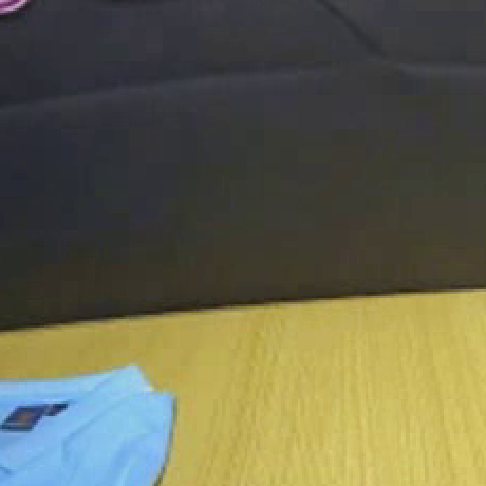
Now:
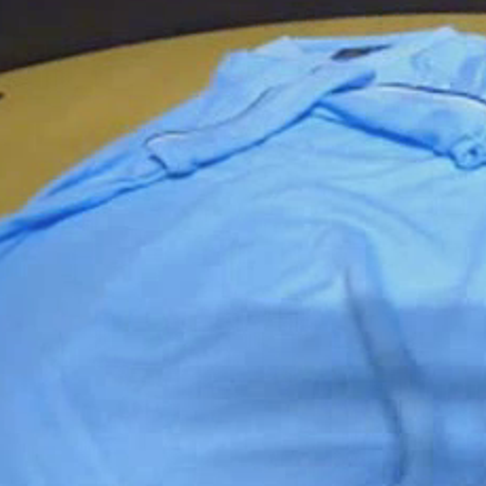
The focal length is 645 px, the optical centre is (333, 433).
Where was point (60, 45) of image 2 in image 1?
out of view
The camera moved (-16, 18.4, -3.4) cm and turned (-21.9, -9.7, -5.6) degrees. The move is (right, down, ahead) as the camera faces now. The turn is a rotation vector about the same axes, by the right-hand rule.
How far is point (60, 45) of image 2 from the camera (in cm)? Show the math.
Same point in image 1: out of view, so can't triangulate
Depth ≈ 61.1 cm
